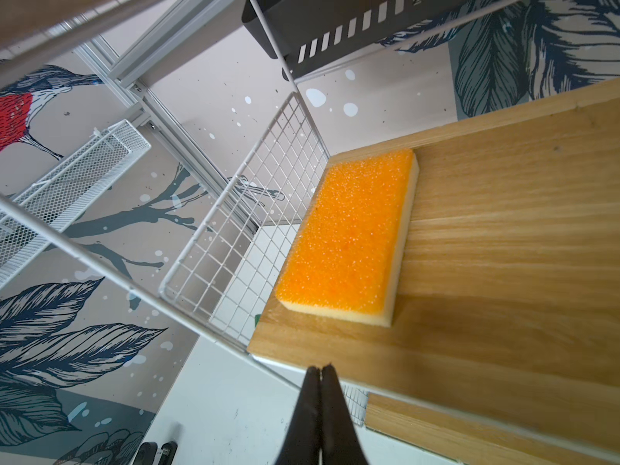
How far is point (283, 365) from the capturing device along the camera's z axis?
16.0 centimetres

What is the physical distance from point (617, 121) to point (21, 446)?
767 millimetres

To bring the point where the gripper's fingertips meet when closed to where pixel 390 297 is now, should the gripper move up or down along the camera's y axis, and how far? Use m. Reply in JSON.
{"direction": "up", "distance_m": 0.018}

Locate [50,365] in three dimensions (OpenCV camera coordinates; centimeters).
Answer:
(-42.7, 20.5, 45.0)

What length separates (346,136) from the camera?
1.534 feet

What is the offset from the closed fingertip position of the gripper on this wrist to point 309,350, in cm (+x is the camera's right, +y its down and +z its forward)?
(-0.3, 1.4, 5.5)

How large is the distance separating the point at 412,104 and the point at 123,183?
1.826 feet

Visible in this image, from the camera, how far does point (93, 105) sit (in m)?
0.500

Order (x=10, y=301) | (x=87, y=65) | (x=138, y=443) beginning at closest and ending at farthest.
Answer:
(x=10, y=301)
(x=87, y=65)
(x=138, y=443)

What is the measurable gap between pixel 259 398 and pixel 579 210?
0.450 m

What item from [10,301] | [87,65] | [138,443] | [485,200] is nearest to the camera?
[485,200]

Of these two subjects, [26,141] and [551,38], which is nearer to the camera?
[551,38]

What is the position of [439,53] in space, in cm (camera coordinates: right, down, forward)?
(16.8, -21.8, 32.9)

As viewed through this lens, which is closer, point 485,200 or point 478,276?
point 478,276

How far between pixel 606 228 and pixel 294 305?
155 mm

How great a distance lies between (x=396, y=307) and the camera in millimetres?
138

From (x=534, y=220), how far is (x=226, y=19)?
18.19 inches

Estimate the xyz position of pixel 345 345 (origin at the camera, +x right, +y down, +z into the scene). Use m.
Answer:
(0.019, 0.057, 0.141)

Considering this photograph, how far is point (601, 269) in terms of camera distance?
101 mm

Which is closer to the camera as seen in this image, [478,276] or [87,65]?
[478,276]

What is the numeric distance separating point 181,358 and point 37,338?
0.836 feet

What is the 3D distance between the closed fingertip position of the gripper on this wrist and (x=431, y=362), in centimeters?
5.5

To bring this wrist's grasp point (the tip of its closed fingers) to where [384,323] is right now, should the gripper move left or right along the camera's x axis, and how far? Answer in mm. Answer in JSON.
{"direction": "right", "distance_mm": 35}

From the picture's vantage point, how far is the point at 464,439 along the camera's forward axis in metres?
0.265

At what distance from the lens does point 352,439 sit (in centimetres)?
6.3

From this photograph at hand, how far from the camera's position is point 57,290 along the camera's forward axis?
0.460 meters

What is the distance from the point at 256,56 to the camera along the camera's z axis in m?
0.420
